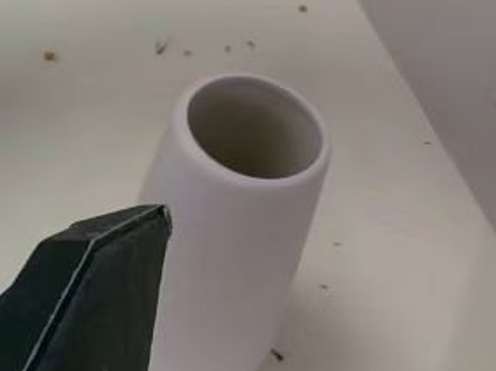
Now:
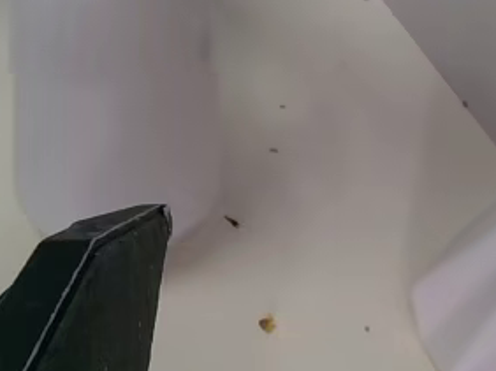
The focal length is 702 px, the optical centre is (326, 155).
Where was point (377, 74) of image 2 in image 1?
[429, 220]
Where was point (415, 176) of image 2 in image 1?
[454, 326]
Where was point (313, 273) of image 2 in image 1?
out of view
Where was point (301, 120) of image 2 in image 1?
[353, 261]
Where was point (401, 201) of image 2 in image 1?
[438, 350]
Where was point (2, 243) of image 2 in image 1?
hidden
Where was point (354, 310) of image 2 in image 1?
out of view
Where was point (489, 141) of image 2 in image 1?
out of view
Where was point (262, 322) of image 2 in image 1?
out of view
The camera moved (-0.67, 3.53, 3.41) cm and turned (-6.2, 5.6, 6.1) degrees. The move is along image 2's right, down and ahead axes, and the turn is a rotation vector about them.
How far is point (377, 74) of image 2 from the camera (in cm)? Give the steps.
In image 1: (429, 220)
Lens distortion: small
With the camera's turn undone = (429, 220) rotated by (6.2, -5.6, -6.1) degrees = (362, 136)
Parallax in y = 136 − 74 = 62 px
Pixels from centre = 136 − 155 = -19 px
Depth = (focal length × move down − pixels from centre × move ahead) / parallax = (702 × 3.53 − (-19) × 3.41) / 62 = (2478.06 − (-64.79)) / 62 = 2542.85 / 62 = 41.0 cm
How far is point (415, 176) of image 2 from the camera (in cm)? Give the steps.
In image 1: (454, 326)
Lens distortion: small
With the camera's turn undone = (454, 326) rotated by (6.2, -5.6, -6.1) degrees = (395, 235)
Parallax in y = 235 − 176 = 59 px
Pixels from centre = 235 − 155 = 80 px
Depth = (focal length × move down − pixels from centre × move ahead) / parallax = (702 × 3.53 − 80 × 3.41) / 59 = (2478.06 − 272.8) / 59 = 2205.26 / 59 = 37.4 cm
